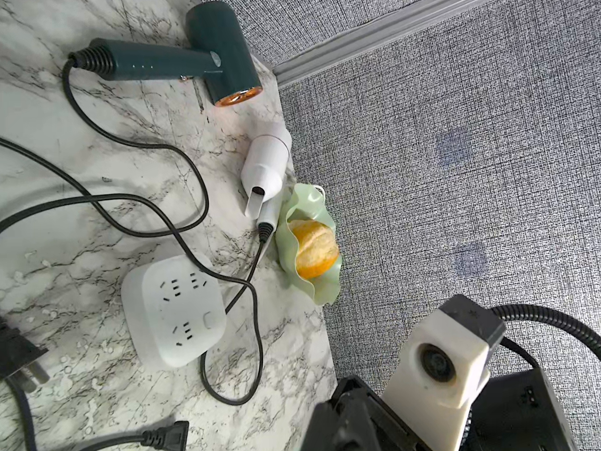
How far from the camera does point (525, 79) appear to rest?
1.956 feet

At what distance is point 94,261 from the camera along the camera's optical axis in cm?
28.4

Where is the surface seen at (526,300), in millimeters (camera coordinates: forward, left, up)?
(600, -470, -145)

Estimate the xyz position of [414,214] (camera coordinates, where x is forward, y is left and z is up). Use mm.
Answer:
(687, -261, 23)

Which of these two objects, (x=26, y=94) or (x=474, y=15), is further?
(x=474, y=15)

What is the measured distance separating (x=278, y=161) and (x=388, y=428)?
15.90 inches

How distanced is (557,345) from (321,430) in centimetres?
75.4

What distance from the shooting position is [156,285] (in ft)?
0.97

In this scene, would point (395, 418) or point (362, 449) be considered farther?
point (395, 418)

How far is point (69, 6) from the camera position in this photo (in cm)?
31.7

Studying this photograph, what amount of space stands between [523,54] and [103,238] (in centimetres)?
76.2

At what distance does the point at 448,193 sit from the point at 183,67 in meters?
0.54

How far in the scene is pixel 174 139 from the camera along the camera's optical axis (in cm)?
40.1

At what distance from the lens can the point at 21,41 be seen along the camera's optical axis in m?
0.27

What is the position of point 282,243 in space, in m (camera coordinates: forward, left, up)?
(0.529, 0.027, -0.030)

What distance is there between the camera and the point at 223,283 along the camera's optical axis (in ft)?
1.37

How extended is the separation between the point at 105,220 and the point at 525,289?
718mm

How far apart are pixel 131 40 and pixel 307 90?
469 millimetres

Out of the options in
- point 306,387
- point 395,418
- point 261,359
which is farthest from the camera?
point 306,387

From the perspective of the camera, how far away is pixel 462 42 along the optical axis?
2.104ft

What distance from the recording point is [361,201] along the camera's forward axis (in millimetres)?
735

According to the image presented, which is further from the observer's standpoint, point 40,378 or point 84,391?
point 84,391

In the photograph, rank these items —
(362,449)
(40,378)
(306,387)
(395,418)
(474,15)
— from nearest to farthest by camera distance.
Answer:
(362,449), (395,418), (40,378), (306,387), (474,15)
